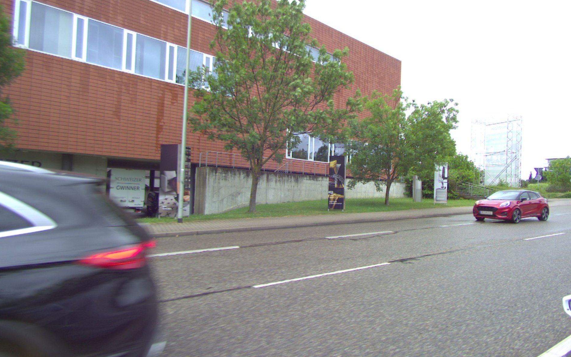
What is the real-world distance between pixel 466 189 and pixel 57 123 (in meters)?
34.7

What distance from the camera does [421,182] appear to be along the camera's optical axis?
31582 mm

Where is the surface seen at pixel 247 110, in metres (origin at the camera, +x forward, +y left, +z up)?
(13.29, 1.68, 2.89)

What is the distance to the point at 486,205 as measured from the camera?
14782 millimetres

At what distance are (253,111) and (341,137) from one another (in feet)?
14.5

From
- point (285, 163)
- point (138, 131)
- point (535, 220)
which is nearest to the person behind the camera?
point (535, 220)

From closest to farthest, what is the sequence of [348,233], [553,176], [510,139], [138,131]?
[348,233] < [138,131] < [510,139] < [553,176]

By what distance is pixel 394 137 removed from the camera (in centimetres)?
1955

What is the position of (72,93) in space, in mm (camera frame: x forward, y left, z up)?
(17002, 12067, 4599)

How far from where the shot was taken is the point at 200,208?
6.89 feet

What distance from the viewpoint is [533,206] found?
47.9 ft

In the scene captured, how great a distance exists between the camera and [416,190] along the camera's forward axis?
27.1 metres

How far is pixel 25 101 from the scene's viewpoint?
15.8 meters

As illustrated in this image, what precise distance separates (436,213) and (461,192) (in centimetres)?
1522

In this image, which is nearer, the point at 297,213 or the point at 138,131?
the point at 297,213

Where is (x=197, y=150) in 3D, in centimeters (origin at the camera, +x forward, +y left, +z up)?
(2114, 622, 187)

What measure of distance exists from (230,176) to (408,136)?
1171cm

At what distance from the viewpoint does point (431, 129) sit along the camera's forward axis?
1788cm

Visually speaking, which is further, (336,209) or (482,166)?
(482,166)

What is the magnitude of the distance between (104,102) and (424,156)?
19602 millimetres

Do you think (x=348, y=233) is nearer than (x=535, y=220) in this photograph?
Yes

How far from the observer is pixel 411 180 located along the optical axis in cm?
3230

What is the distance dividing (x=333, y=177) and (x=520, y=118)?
3256 centimetres
